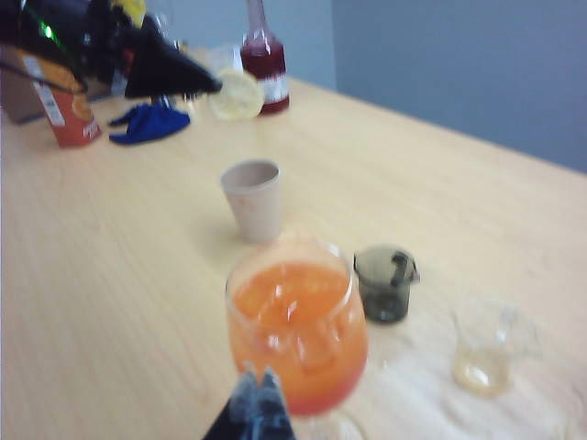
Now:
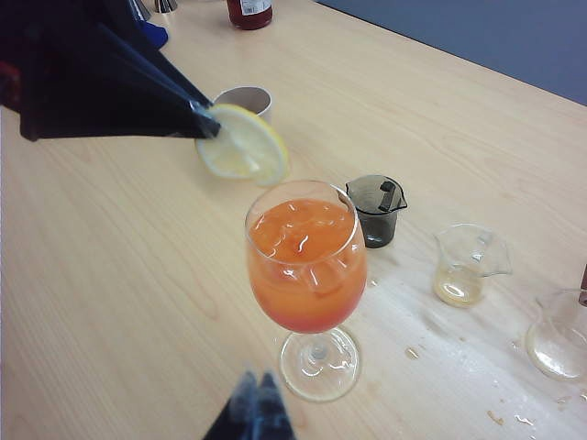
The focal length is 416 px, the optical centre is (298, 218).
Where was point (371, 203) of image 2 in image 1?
[381, 277]
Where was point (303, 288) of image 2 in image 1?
[289, 361]
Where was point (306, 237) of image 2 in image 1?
[296, 303]
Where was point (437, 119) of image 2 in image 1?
[451, 193]
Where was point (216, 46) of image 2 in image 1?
[234, 128]
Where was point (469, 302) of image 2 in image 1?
[494, 389]
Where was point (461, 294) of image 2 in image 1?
[485, 381]
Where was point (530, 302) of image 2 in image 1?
[566, 392]
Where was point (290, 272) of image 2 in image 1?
[275, 342]
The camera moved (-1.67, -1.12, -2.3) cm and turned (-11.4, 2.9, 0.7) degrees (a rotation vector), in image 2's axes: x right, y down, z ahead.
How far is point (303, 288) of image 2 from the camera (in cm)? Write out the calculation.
Same point in image 1: (289, 361)
Lens distortion: small
Without the rotation = (289, 361) rotated by (11.4, -2.9, -0.7) degrees = (270, 274)
Parallax in x = 270 − 303 = -33 px
Pixels from centre = 270 − 298 = -28 px
Depth = (focal length × move right − pixels from centre × move ahead) ÷ parallax = (416 × (-1.67) − (-28) × (-2.3)) ÷ (-33) = (-694.72 − 64.4) ÷ (-33) = -759.12 ÷ (-33) = 23.0 cm
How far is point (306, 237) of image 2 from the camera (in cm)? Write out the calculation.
Same point in image 1: (296, 303)
Lens distortion: small
Without the rotation = (296, 303) rotated by (11.4, -2.9, -0.7) degrees = (276, 219)
Parallax in x = 276 − 306 = -30 px
Pixels from centre = 276 − 298 = -22 px
Depth = (focal length × move right − pixels from centre × move ahead) ÷ parallax = (416 × (-1.67) − (-22) × (-2.3)) ÷ (-30) = (-694.72 − 50.6) ÷ (-30) = -745.32 ÷ (-30) = 24.8 cm
